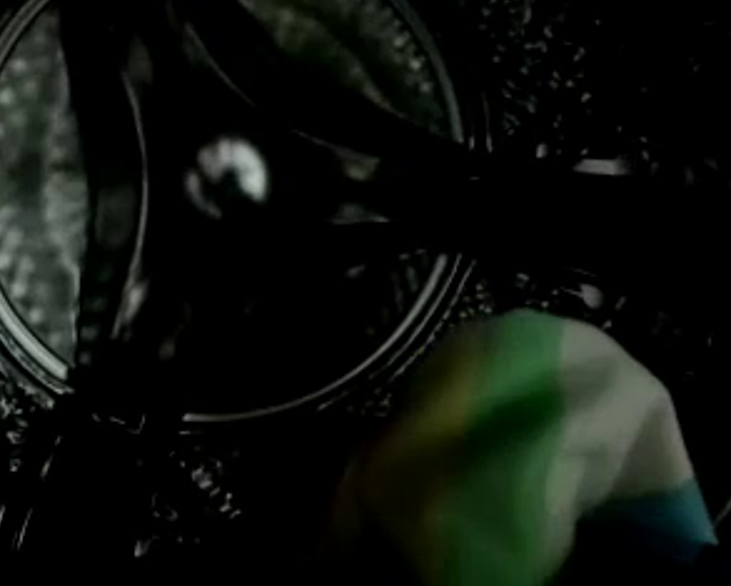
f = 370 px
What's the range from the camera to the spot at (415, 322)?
42.2 centimetres

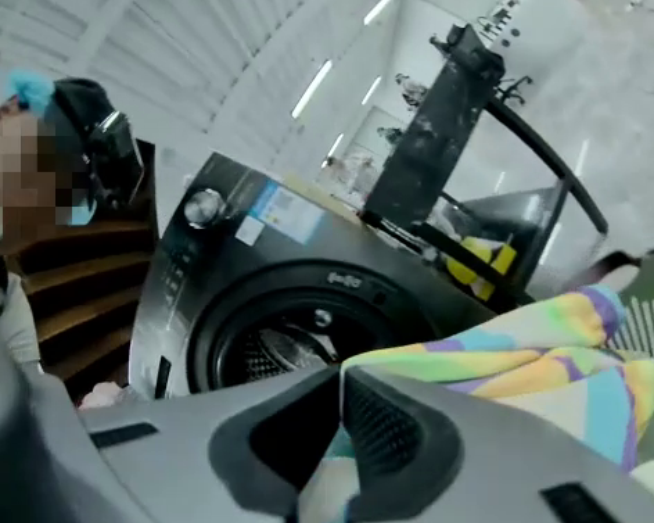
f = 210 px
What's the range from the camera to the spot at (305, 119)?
360.6 centimetres

